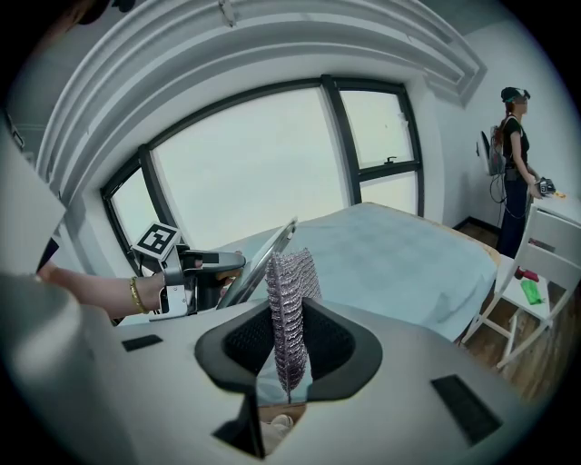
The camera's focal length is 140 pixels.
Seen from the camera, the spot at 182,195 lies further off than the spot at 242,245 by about twelve inches.
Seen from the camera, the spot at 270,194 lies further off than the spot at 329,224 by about eighteen inches.
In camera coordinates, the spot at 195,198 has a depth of forty-three inches.
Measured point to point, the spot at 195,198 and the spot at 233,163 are nineteen inches apart.
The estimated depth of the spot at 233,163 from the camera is forty inches.
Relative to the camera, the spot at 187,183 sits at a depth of forty-one inches.
